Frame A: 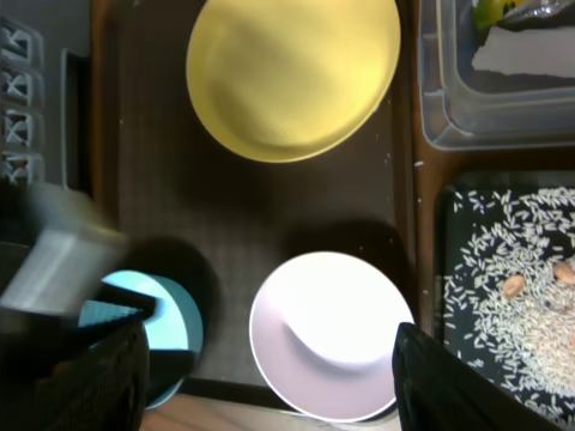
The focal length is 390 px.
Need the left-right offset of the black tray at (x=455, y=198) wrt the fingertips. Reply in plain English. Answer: The left/right displacement of the black tray at (x=455, y=198) relative to the tool tip is 5.5 inches to the right.
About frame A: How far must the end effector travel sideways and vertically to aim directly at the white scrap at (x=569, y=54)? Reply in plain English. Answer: Along its own axes, the gripper should go toward the white scrap at (x=569, y=54) by 7.7 inches to the right and 2.4 inches up.
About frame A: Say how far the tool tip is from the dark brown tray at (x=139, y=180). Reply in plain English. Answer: The separation between the fingertips and the dark brown tray at (x=139, y=180) measures 13.1 inches.
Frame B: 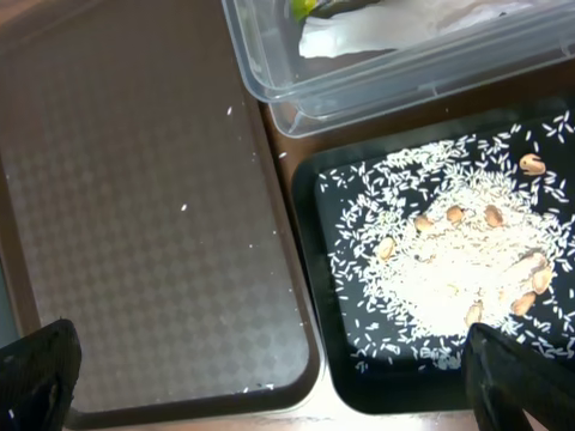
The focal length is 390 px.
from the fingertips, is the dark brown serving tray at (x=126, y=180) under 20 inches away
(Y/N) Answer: Y
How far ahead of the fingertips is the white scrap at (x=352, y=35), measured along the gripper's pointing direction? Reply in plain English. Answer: In the pointing direction, the distance still to close between the jaws and the white scrap at (x=352, y=35) is 9.3 inches.
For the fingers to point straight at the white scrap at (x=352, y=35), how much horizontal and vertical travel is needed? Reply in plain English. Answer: The end effector points straight at the white scrap at (x=352, y=35) after shifting 2.4 inches to the right and 2.9 inches up.
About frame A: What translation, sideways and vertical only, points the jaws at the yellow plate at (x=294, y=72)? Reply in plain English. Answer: Aligning the claw with the yellow plate at (x=294, y=72) in the tool frame takes 0.9 inches to the right and 1.7 inches up.
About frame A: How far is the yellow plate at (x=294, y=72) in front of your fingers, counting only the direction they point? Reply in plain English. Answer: Counting only the direction the gripper points, the yellow plate at (x=294, y=72) is ahead of the jaw tips by 11.2 inches.
